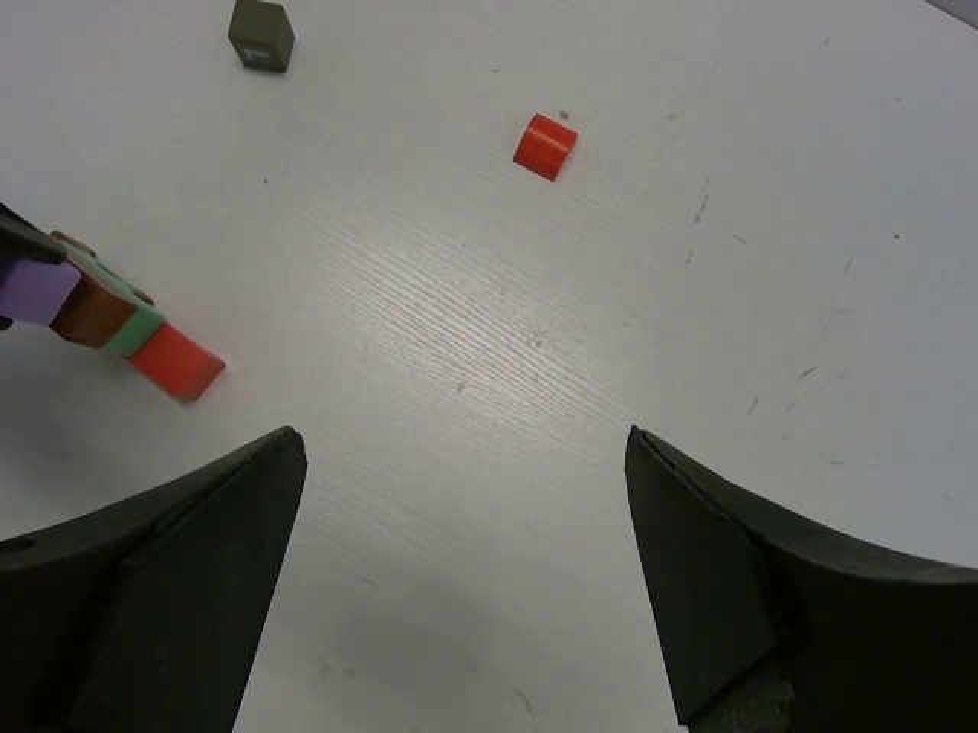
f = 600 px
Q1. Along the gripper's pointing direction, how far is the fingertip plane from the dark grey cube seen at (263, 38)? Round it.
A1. 31 cm

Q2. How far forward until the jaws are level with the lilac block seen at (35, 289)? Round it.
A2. 11 cm

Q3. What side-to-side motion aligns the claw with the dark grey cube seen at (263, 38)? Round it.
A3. 14 cm left

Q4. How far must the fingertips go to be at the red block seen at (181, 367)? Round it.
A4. 26 cm

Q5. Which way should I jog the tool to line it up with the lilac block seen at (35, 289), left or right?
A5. left

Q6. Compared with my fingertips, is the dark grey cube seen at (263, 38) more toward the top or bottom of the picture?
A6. top

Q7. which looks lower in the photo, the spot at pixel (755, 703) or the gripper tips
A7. the spot at pixel (755, 703)

